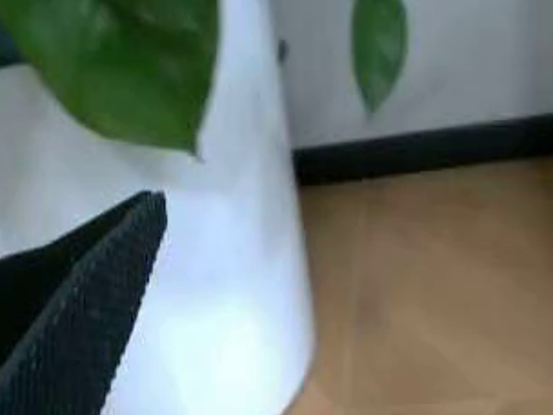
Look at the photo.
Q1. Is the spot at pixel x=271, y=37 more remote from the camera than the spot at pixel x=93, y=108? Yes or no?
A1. yes

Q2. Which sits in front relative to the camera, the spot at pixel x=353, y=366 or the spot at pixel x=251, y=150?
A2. the spot at pixel x=251, y=150

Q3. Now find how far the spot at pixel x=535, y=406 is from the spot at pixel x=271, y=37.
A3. about 44.9 cm

